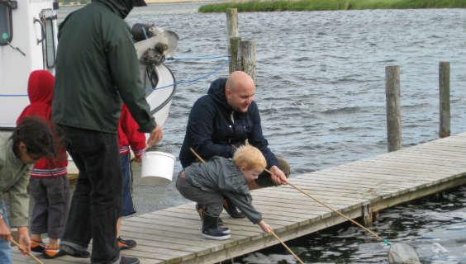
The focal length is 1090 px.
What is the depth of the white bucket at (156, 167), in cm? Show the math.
Endpoints: (141, 167), (174, 167)
Actual span ≈ 23.0 cm
Span in the image = 174 - 141 = 33 px
Depth = focal length * actual span / span in the image = 1090 * 23.0 / 33 = 759.7 cm
